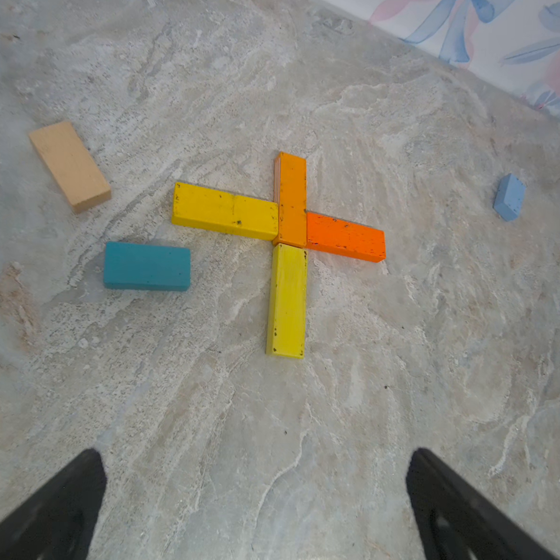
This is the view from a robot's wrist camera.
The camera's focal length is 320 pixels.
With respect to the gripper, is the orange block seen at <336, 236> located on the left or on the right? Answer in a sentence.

To center on the orange block seen at <336, 236>, the arm must translate right.

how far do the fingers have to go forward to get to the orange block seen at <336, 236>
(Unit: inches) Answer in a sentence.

To be level with the orange block seen at <336, 236>, the gripper must still advance 8.7 inches.

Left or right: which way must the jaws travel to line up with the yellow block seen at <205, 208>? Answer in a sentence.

For alignment with the yellow block seen at <205, 208>, the direction of travel is left.

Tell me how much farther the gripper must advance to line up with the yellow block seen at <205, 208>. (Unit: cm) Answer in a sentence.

Only counting the approach direction, the yellow block seen at <205, 208> is forward of the fingertip plane by 19.0 centimetres.

